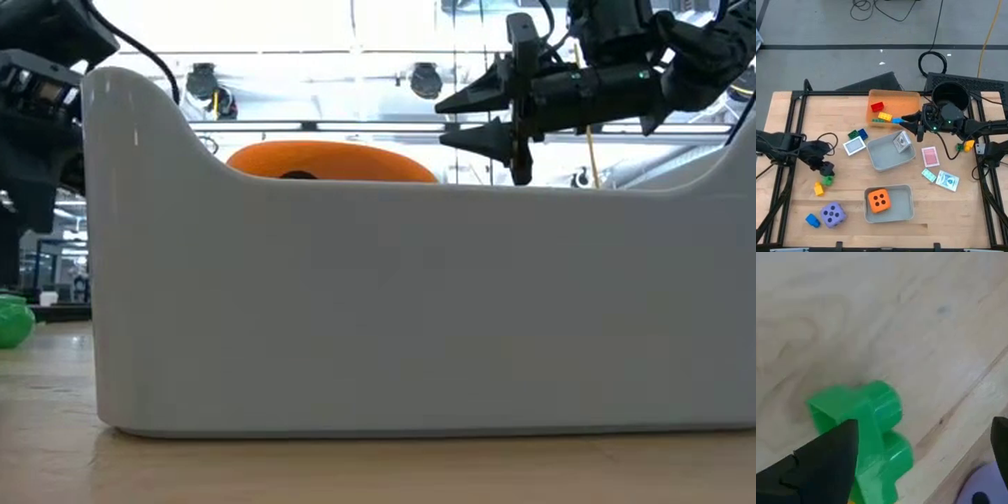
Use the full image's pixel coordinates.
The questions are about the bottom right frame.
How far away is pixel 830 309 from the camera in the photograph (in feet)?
0.44

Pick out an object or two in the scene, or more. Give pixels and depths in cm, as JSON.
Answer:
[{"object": "green brick", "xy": [866, 439], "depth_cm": 12.3}]

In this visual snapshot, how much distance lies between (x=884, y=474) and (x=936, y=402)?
0.223 feet

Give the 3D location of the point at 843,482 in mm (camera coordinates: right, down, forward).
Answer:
(-12, 33, 88)

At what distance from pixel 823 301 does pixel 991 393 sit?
147 millimetres

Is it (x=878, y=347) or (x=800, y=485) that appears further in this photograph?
(x=878, y=347)

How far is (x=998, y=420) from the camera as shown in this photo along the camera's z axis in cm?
9.9

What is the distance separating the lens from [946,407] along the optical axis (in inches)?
7.49

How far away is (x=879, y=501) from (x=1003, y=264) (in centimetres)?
16.9

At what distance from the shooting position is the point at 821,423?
0.13 m

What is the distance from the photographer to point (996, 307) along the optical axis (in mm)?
192

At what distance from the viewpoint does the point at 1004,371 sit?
0.21 meters

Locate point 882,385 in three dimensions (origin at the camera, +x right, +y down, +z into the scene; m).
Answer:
(0.000, 0.004, 0.136)

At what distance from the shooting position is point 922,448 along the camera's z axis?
18.8 centimetres

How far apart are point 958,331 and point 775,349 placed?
111mm

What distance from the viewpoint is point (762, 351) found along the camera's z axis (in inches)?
4.82

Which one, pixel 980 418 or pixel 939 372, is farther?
pixel 980 418

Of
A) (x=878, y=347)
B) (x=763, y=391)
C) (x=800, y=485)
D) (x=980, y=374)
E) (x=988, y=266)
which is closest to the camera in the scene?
(x=800, y=485)
